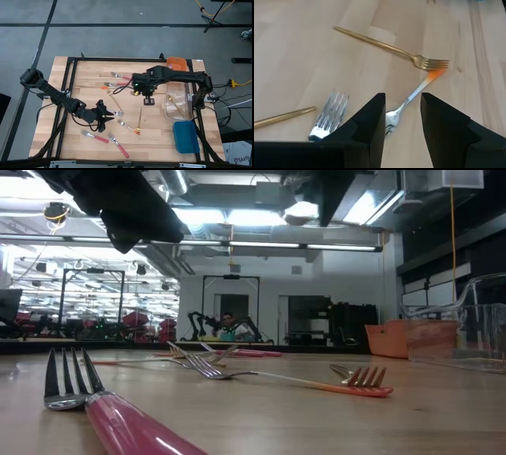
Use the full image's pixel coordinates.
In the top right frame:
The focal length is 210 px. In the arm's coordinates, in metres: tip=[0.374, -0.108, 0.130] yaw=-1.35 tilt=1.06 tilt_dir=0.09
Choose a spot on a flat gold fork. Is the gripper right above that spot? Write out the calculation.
Flat gold fork: at (388, 44)
Spot straight below the gripper: (363, 166)
Error right in the image ~ 0.026 m
Error up in the image ~ 0.176 m
Image right, in the arm's axes = (cos(yaw), sin(yaw)) = (cos(-1.35), sin(-1.35)) = (0.219, -0.976)
Image up, in the arm's axes = (-sin(yaw), cos(yaw)) = (0.976, 0.219)
Move = error right * image right + error up * image up = 0.026 * (0.219, -0.976) + 0.176 * (0.976, 0.219) = (0.177, 0.013) m
Target = tip + move = (0.374, -0.108) + (0.177, 0.013) = (0.551, -0.095) m
Length of the move = sqrt(0.177**2 + 0.013**2) = 0.177 m
Lined up (within 0.02 m)? 0.177 >= 0.02, so no
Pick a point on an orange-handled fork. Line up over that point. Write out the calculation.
Orange-handled fork: at (414, 96)
Spot straight below the gripper: (363, 166)
Error right in the image ~ 0.062 m
Error up in the image ~ 0.089 m
Image right, in the arm's axes = (cos(yaw), sin(yaw)) = (cos(-1.35), sin(-1.35)) = (0.219, -0.976)
Image up, in the arm's axes = (-sin(yaw), cos(yaw)) = (0.976, 0.219)
Move = error right * image right + error up * image up = 0.062 * (0.219, -0.976) + 0.089 * (0.976, 0.219) = (0.100, -0.041) m
Target = tip + move = (0.374, -0.108) + (0.100, -0.041) = (0.474, -0.149) m
Length of the move = sqrt(0.100**2 + (-0.041)**2) = 0.108 m
Lined up before the move (within 0.02 m)? 0.108 >= 0.02, so no
